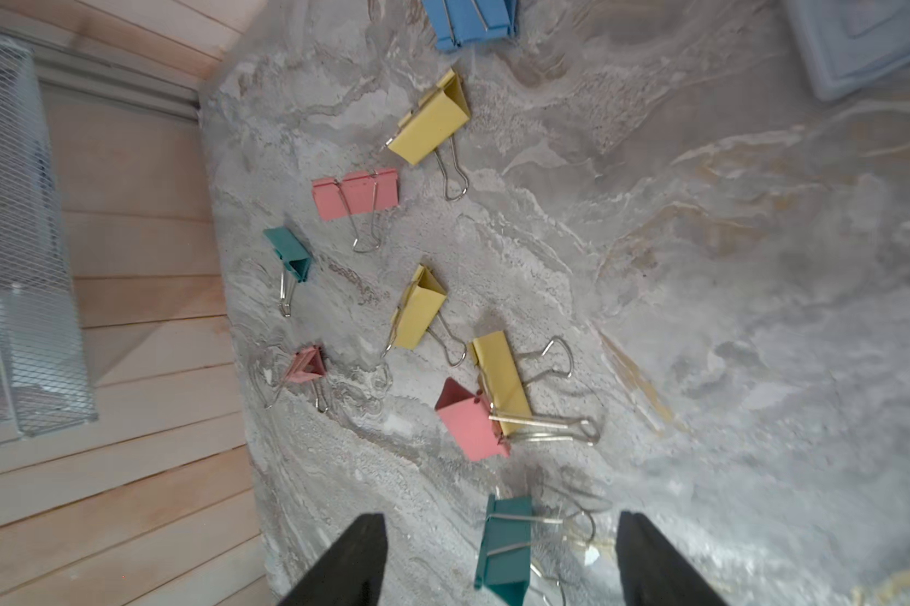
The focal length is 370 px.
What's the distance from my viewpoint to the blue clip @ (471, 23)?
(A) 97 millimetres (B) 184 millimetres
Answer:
(B)
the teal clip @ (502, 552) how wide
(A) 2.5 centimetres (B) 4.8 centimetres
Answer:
(A)
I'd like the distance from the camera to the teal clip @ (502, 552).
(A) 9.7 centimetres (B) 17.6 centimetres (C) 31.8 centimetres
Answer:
(B)
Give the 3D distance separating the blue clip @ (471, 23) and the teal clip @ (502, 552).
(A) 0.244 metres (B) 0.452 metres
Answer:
(A)
